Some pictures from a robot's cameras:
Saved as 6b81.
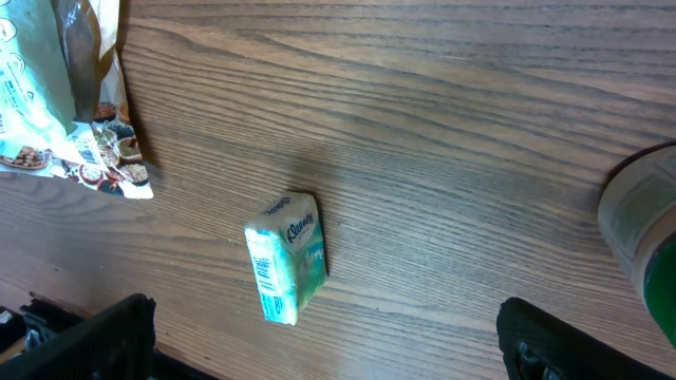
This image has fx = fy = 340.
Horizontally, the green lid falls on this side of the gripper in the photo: right
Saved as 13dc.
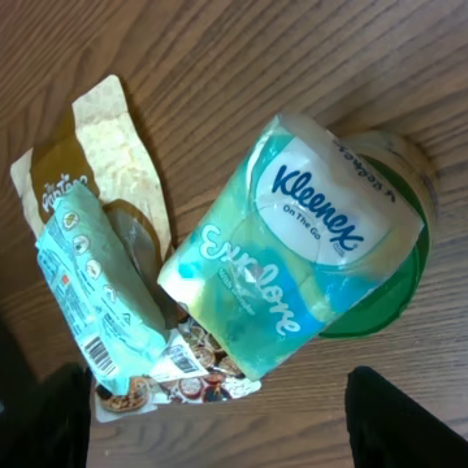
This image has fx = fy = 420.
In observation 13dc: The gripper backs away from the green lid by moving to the left.
